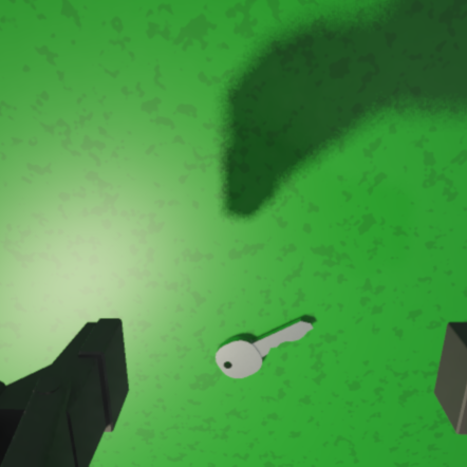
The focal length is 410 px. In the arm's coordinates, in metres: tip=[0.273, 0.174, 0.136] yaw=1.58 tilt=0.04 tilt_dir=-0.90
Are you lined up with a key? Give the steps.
Key: at (254, 350)
Where the gripper would land: (279, 269)
Gap right in the image ≈ -0.009 m
Gap up in the image ≈ -0.038 m
Image right, in the arm's axes = (cos(yaw), sin(yaw)) = (cos(1.58), sin(1.58)) = (-0.009, 1.000)
Image up, in the arm's axes = (-sin(yaw), cos(yaw)) = (-1.000, -0.009)
Move = gap right × image right + gap up × image up = -0.009 × (-0.009, 1.000) + (-0.038) × (-1.000, -0.009) = (0.038, -0.009) m
Target = tip + move = (0.273, 0.174) + (0.038, -0.009) = (0.311, 0.165) m
Length of the move = √(0.038² + (-0.009)²) = 0.039 m
Lined up (within 0.02 m)? 0.039 ≥ 0.02, so no
